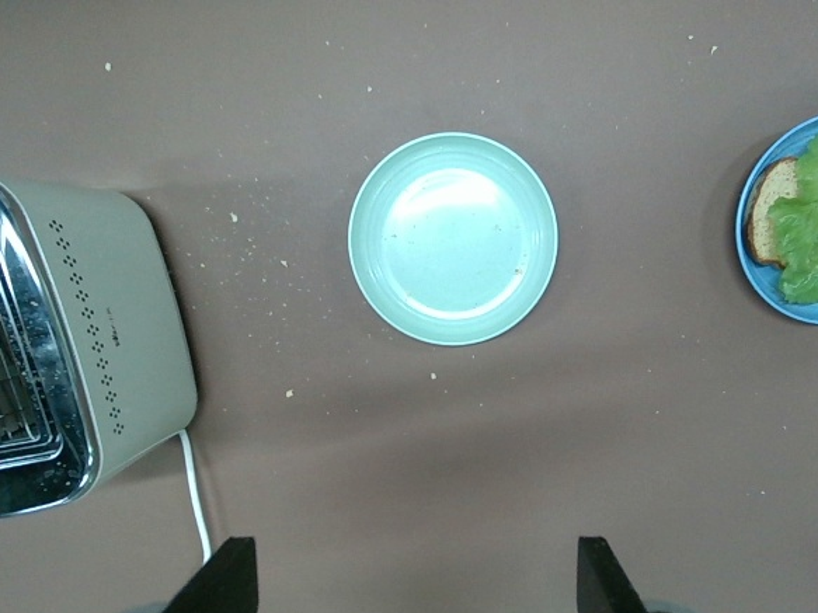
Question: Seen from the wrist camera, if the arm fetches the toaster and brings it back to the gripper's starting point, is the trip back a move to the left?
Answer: no

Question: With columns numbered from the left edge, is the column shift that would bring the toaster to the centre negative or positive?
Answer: positive

